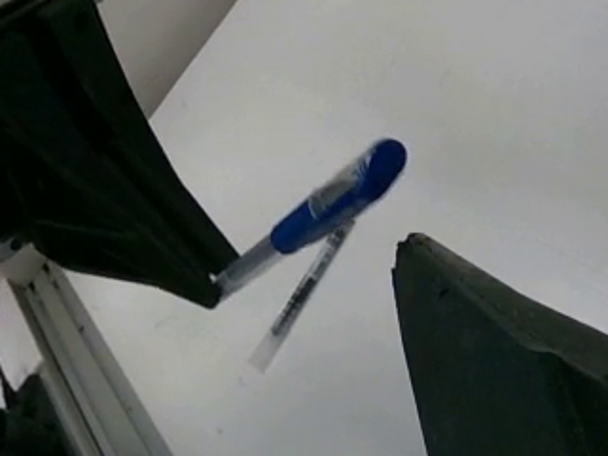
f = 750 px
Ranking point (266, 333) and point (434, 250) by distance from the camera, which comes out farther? point (266, 333)
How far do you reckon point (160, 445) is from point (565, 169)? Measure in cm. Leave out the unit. 38.5
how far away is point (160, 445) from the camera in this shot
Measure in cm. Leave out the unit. 62.9
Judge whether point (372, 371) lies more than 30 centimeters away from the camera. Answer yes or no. yes
